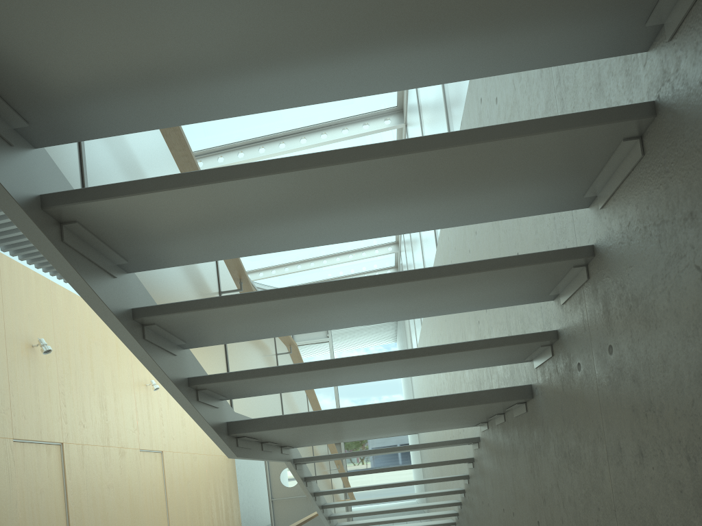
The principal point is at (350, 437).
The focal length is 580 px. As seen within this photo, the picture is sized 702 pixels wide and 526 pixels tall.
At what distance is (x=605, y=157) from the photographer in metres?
1.53

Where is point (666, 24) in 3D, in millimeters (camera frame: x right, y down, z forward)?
(688, -899, 1269)

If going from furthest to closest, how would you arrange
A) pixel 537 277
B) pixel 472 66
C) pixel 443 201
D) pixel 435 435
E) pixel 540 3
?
pixel 435 435
pixel 537 277
pixel 443 201
pixel 472 66
pixel 540 3

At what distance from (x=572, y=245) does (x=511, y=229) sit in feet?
2.95

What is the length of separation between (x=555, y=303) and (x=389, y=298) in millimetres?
720

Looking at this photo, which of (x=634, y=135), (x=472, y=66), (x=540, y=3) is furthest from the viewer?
(x=634, y=135)

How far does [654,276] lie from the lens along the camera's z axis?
4.83 feet

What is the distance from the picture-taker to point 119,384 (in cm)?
888

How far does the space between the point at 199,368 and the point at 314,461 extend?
7.40ft

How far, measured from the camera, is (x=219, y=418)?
110 inches

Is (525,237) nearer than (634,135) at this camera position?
No

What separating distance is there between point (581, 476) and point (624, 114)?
1.28 m

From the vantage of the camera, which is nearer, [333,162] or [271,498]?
[333,162]

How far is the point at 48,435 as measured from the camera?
687 centimetres

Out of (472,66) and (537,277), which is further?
(537,277)

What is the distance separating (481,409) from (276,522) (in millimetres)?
12183

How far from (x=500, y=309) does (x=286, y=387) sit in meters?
1.39

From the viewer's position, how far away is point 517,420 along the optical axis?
3.21 metres

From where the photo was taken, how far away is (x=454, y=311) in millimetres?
2319

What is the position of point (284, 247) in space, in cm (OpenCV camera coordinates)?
(-22, -61, 188)

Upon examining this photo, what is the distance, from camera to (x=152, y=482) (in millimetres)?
9734

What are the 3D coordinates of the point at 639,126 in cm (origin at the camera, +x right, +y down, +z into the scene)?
(70, -75, 140)

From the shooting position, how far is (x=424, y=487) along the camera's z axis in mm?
14455
